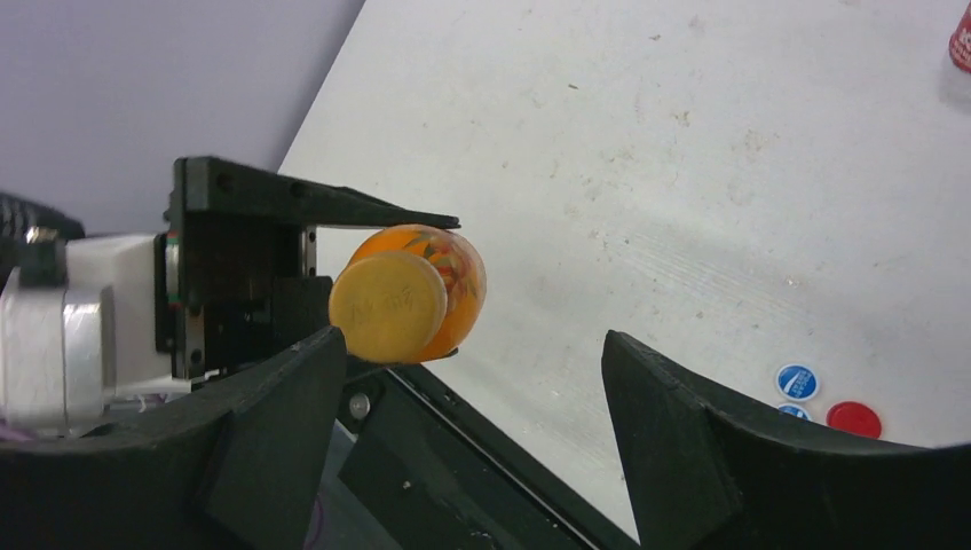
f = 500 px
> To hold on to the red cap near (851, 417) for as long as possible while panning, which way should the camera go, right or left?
Right.
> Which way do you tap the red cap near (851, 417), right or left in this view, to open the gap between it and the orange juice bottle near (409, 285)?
Right.
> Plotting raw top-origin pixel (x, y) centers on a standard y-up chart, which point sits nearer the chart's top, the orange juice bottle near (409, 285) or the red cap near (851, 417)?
The red cap.
